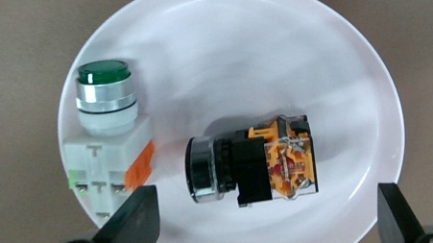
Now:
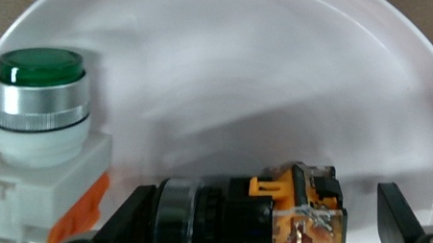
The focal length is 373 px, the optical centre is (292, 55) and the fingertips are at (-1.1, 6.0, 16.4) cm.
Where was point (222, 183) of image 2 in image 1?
[230, 135]
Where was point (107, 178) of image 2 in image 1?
[152, 144]
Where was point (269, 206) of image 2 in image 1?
[262, 142]
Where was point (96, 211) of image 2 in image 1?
[149, 166]
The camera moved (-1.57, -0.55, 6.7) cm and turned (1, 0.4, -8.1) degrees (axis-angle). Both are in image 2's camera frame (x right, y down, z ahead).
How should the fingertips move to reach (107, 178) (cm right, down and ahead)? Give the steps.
In image 1: (152, 144)
Lens distortion: small
With the camera's turn undone = (152, 144) rotated by (-1, -0.4, 8.1) degrees = (137, 130)
Parallax in y = 130 - 178 = -48 px
Pixels from centre = 130 - 55 = 75 px
Depth = (focal length · move down - pixels from centre · move ahead) / parallax = (373 · (-0.55) - 75 · 6.7) / (-48) = (-205.15 - 502.5) / (-48) = -707.65 / (-48) = 14.7 cm
Right of the camera = (x - centre x) · depth / focal length = (107 - 292) · 14.7 / 373 = -7.3 cm
Down from the camera = (y - centre y) · depth / focal length = (178 - 55) · 14.7 / 373 = 4.8 cm
From the fingertips = (right, down, depth) - fingertips = (-7.3, 4.8, 14.7) - (-1.1, 6.0, 16.4) = (-6.2, -1.2, -1.7) cm
Between the fingers? no
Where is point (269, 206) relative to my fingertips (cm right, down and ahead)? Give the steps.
In image 1: (262, 142)
Lens distortion: small
With the camera's turn undone = (262, 142) rotated by (-1, -0.4, 8.1) degrees = (247, 144)
Parallax in y = 144 - 206 = -62 px
Pixels from centre = 144 - 55 = 89 px
Depth = (focal length · move down - pixels from centre · move ahead) / parallax = (373 · (-0.55) - 89 · 6.7) / (-62) = (-205.15 - 596.3) / (-62) = -801.45 / (-62) = 12.9 cm
Right of the camera = (x - centre x) · depth / focal length = (269 - 292) · 12.9 / 373 = -0.8 cm
Down from the camera = (y - centre y) · depth / focal length = (206 - 55) · 12.9 / 373 = 5.2 cm
From the fingertips = (right, down, depth) - fingertips = (-0.8, 5.2, 12.9) - (-1.1, 6.0, 16.4) = (0.3, -0.8, -3.5) cm
Between the fingers? maybe
